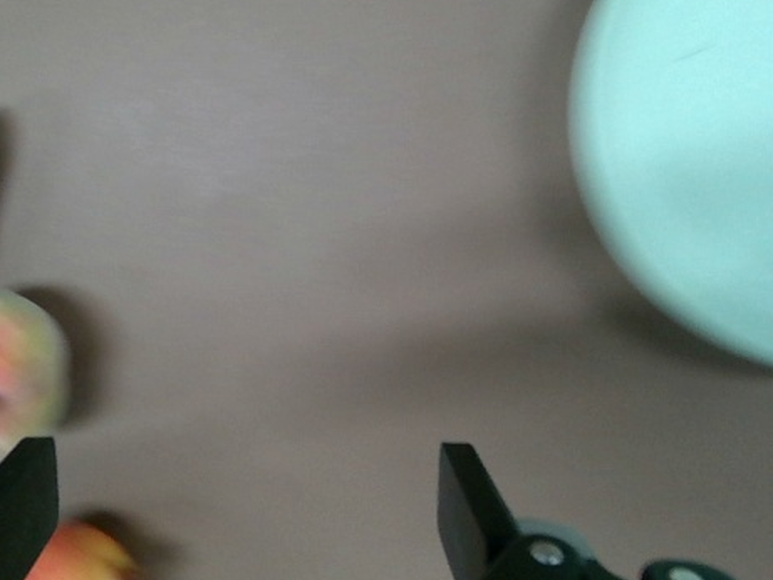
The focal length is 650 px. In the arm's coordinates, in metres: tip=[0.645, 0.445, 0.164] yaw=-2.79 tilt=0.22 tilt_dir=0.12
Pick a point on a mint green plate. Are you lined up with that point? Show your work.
Mint green plate: pixel (700, 89)
Going straight down, the gripper lands at: (342, 315)
Offset right in the picture ~ 0.159 m
Offset up in the picture ~ 0.107 m
Picture right, in the arm's axes = (cos(yaw), sin(yaw)) = (cos(-2.79), sin(-2.79)) = (-0.939, -0.344)
Picture up, in the arm's axes = (-sin(yaw), cos(yaw)) = (0.344, -0.939)
Move = offset right * picture right + offset up * picture up = 0.159 * (-0.939, -0.344) + 0.107 * (0.344, -0.939) = (-0.112, -0.155) m
Target = tip + move = (0.645, 0.445) + (-0.112, -0.155) = (0.533, 0.290) m
Length of the move = sqrt((-0.112)**2 + (-0.155)**2) = 0.191 m
Lined up (within 0.02 m)? 0.191 >= 0.02, so no
